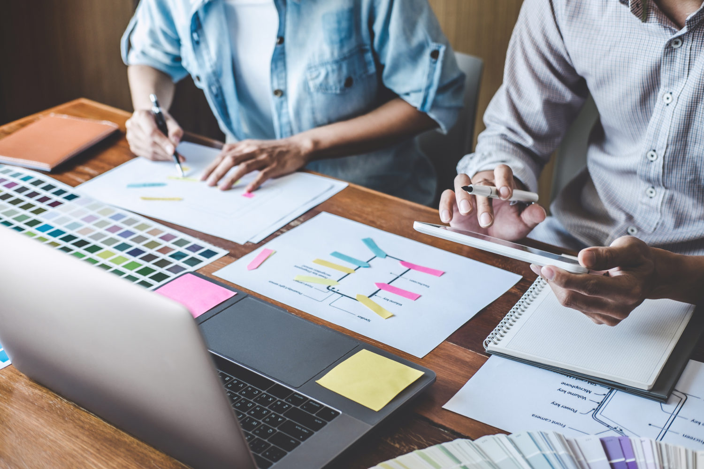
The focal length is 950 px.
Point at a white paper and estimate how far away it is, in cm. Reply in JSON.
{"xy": [341, 297], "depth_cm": 90.3}
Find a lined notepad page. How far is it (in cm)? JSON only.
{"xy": [598, 342], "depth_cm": 82.7}
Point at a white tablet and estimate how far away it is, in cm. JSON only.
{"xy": [501, 246], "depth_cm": 83.9}
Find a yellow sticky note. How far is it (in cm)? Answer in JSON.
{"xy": [369, 379], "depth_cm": 78.7}
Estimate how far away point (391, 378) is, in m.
0.787
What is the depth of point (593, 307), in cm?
81.4
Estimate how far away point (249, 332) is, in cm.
84.2
